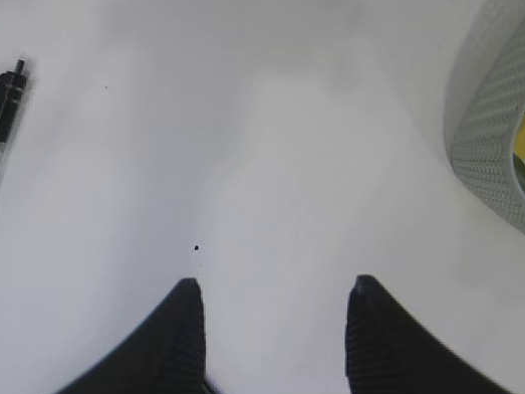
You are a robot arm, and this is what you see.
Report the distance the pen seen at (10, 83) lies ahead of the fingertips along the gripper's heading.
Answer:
20.3 centimetres
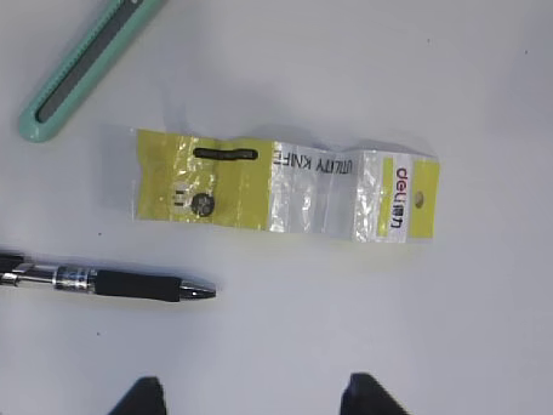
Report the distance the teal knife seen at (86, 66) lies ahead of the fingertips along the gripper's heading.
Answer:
17.6 centimetres
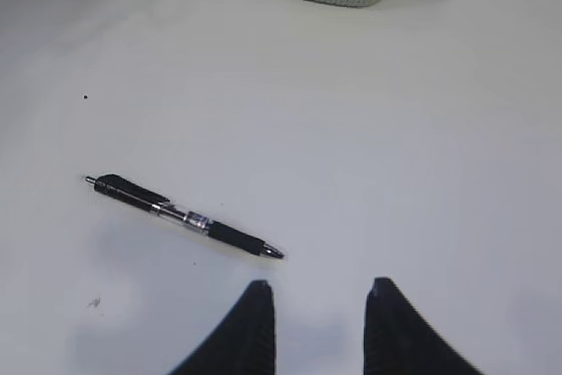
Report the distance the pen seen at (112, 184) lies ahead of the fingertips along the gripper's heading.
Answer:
21.4 centimetres
